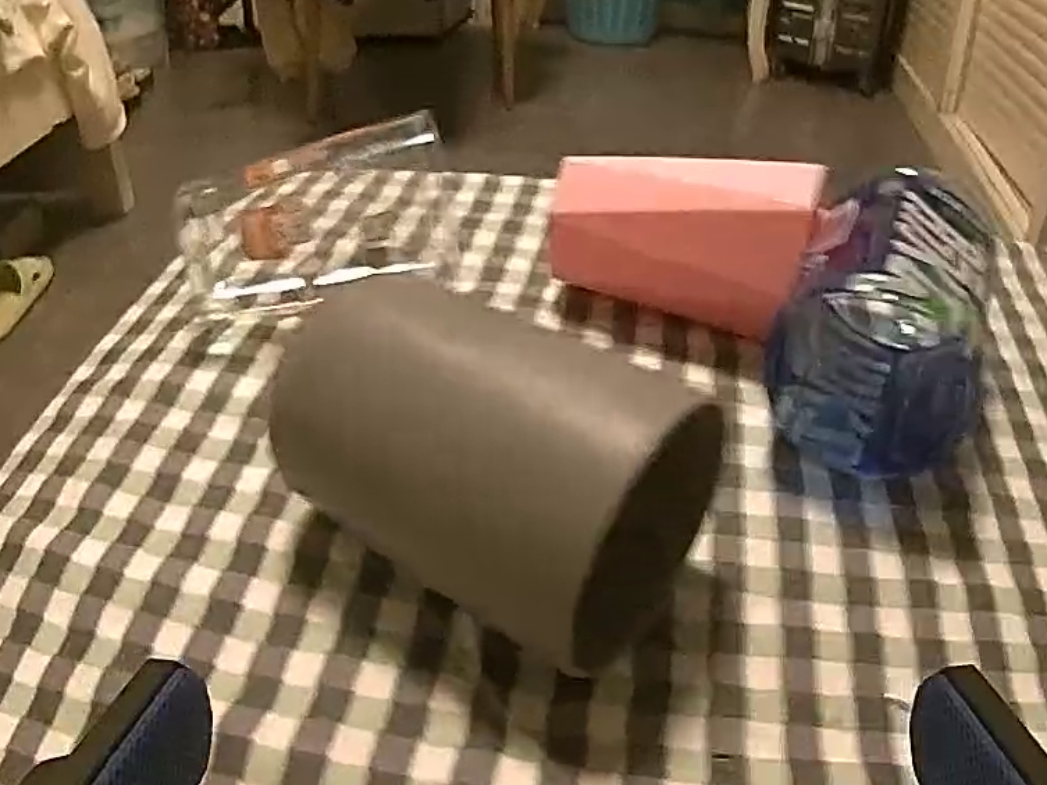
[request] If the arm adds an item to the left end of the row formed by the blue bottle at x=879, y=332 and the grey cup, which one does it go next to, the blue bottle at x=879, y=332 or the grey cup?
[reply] the grey cup
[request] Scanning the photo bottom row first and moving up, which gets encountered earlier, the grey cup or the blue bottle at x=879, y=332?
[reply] the grey cup
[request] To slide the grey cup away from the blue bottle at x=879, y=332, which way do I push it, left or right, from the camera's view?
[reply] left
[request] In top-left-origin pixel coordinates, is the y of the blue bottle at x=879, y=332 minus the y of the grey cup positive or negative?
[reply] negative
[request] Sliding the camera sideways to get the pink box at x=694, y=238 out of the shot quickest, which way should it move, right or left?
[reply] left
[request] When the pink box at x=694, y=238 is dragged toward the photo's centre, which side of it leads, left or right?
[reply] left
